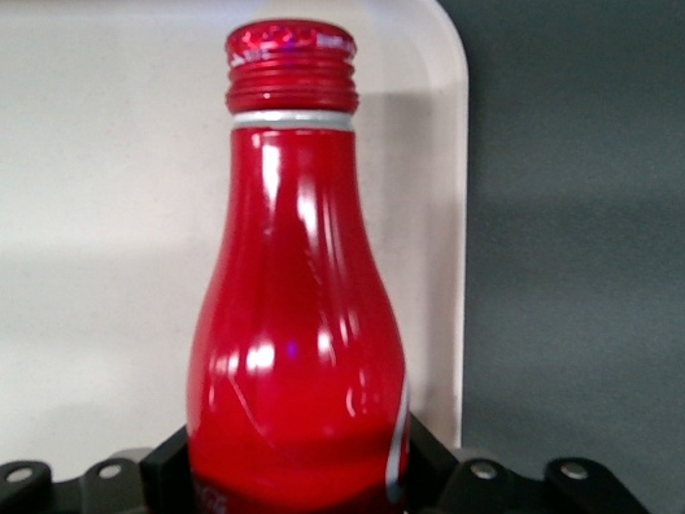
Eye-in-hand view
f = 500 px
> How far does the camera sit from the coke bottle at (x=299, y=323)? No need to be exact.
Looks like 10 cm.
> Range to the pale beige tray at (x=70, y=192)? No need to be exact.
About 16 cm from the camera.
> please estimate depth for the spot at (x=34, y=21)
No need to be exact.
16 cm or so.
> Where along the depth axis is the spot at (x=577, y=360), counting from the camera? No need to be exact.
17 cm or so.
> Guess how far the spot at (x=453, y=72) is from the lens. No need to be exact.
The depth is 16 cm.
